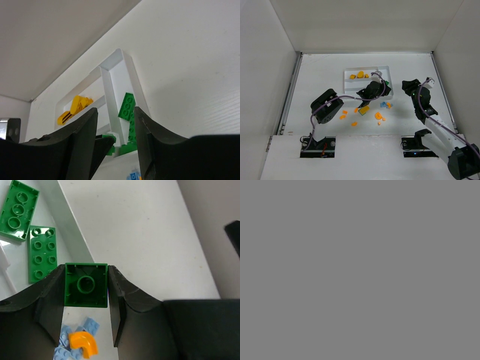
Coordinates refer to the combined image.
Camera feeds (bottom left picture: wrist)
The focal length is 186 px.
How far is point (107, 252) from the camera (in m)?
0.283
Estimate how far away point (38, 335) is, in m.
0.073
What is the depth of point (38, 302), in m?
0.076
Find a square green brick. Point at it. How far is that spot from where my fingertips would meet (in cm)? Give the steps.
Where the fingertips would meet: at (89, 269), depth ≈ 14.9 cm
Square green brick: at (86, 285), depth ≈ 14.4 cm
Ahead = object depth - fingertip depth = 14.4 - 14.9 = -0.5 cm
Right of the fingertips ≈ -0.3 cm
Down from the fingertips ≈ 1.2 cm
Straight-line distance = √(ahead² + right² + down²) = √((-0.5)² + (-0.3)² + 1.2²) = 1.3 cm
